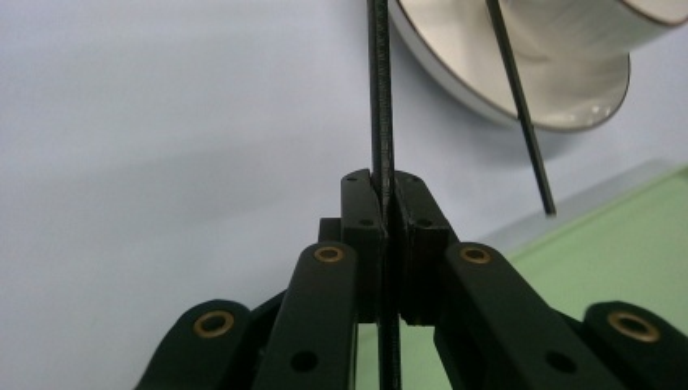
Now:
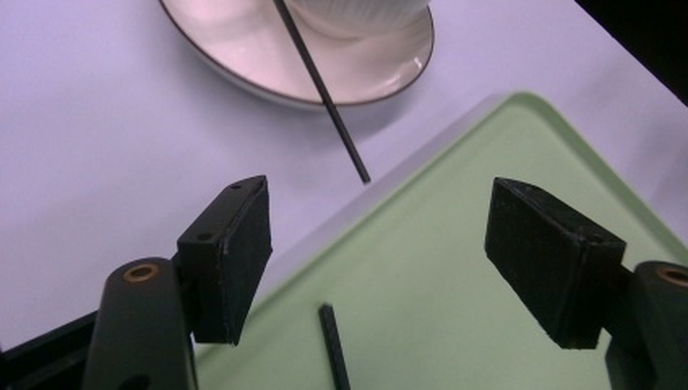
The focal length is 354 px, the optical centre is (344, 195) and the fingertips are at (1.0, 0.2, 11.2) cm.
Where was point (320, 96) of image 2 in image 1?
[516, 108]
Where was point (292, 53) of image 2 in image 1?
[479, 56]
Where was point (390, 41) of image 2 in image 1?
[571, 72]
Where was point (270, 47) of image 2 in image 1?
[458, 46]
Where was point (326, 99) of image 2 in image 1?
[524, 113]
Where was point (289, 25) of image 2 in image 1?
[496, 26]
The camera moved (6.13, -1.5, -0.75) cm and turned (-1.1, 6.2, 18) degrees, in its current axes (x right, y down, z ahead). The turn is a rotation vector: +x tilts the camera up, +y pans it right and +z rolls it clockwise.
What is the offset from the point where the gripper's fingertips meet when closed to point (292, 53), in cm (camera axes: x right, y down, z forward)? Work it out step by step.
Same point in image 1: (479, 56)
Lens distortion: small
Corrected for the turn = (479, 56) rotated by (1.1, -6.2, -18) degrees = (389, 24)
Shift in x = 389 - 292 = 97 px
Pixels from centre = 389 - 344 = 45 px
Depth = (focal length * move right - pixels from centre * move ahead) / shift = (354 * 6.13 - 45 * (-0.75)) / 97 = (2170.02 - (-33.75)) / 97 = 2203.77 / 97 = 22.7 cm
Right of the camera = (x - centre x) * depth / focal length = (292 - 344) * 22.7 / 354 = -3.3 cm
Down from the camera = (y - centre y) * depth / focal length = (53 - 195) * 22.7 / 354 = -9.1 cm
Offset = (right, down, depth) - fingertips = (-3.3, -9.1, 22.7) - (1.0, 0.2, 11.2) = (-4.3, -9.3, 11.5) cm
Between the fingers? no
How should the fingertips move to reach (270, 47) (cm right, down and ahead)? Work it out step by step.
Same point in image 1: (458, 46)
Lens distortion: small
Corrected for the turn = (458, 46) rotated by (1.1, -6.2, -18) degrees = (367, 19)
Shift in x = 367 - 270 = 97 px
Pixels from centre = 367 - 344 = 23 px
Depth = (focal length * move right - pixels from centre * move ahead) / shift = (354 * 6.13 - 23 * (-0.75)) / 97 = (2170.02 - (-17.25)) / 97 = 2187.27 / 97 = 22.5 cm
Right of the camera = (x - centre x) * depth / focal length = (270 - 344) * 22.5 / 354 = -4.7 cm
Down from the camera = (y - centre y) * depth / focal length = (47 - 195) * 22.5 / 354 = -9.4 cm
Offset = (right, down, depth) - fingertips = (-4.7, -9.4, 22.5) - (1.0, 0.2, 11.2) = (-5.7, -9.6, 11.3) cm
Between the fingers? no
